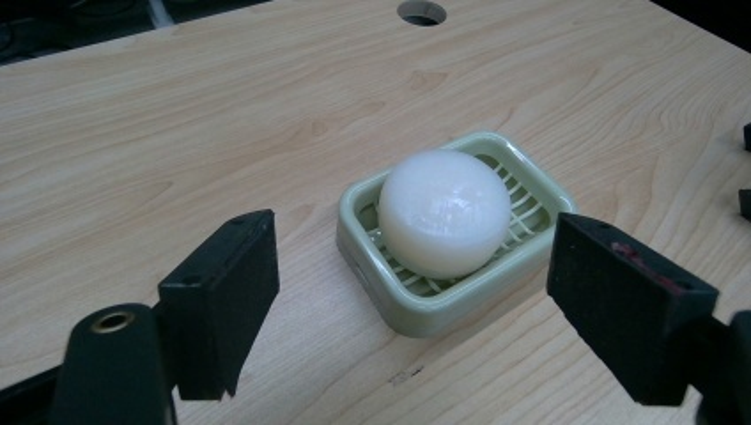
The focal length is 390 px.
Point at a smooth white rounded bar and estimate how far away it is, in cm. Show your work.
Location: (445, 213)
Endpoints: (388, 177), (496, 249)
Size in the image = √((496 − 388)² + (249 − 177)²) = 130 px
Actual size ≈ 6.3 cm
Distance from the camera = focal length × actual size / size in the image = 390 × 6.3 / 130 = 18.9 cm
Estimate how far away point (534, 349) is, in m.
0.201
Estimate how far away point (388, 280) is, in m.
0.183
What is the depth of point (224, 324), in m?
0.070
